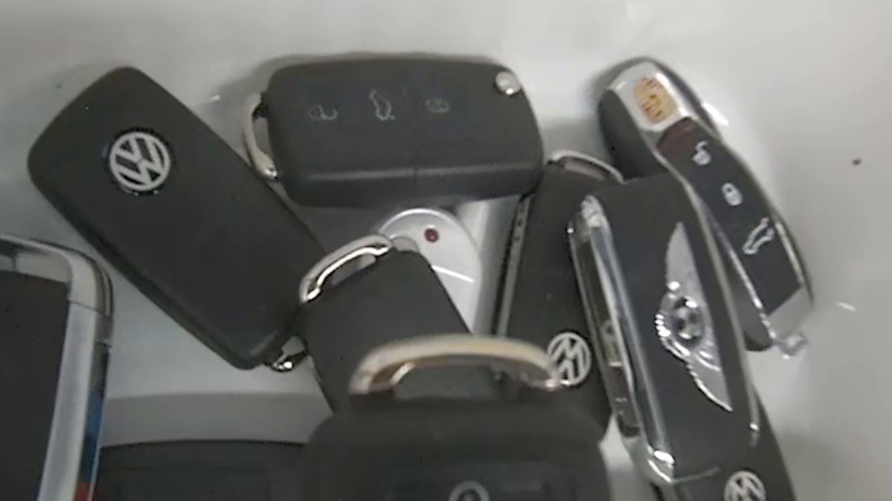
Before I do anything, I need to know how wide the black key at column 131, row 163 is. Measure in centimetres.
3cm
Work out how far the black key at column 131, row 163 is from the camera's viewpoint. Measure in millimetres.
176mm
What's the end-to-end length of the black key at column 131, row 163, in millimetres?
62mm
